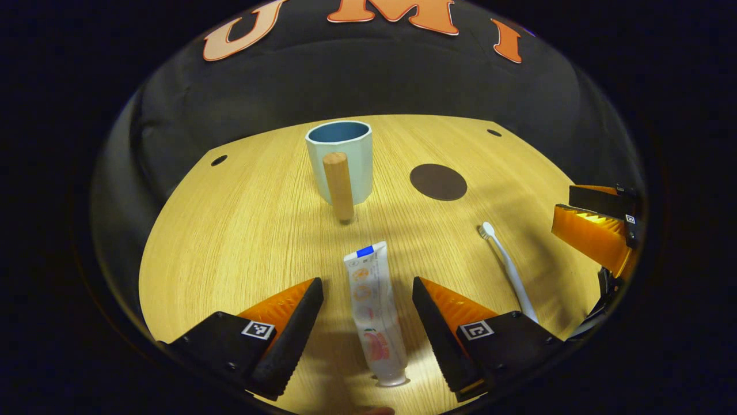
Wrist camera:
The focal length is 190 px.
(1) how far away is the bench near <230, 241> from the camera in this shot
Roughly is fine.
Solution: Approx. 19 cm.
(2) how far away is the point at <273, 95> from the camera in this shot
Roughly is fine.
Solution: Approx. 39 cm.
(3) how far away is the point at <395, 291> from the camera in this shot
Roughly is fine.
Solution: Approx. 15 cm.
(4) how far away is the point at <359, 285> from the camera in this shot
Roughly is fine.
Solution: Approx. 15 cm.
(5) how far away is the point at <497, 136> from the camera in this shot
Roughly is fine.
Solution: Approx. 43 cm.
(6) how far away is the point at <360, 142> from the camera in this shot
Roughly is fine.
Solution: Approx. 17 cm.
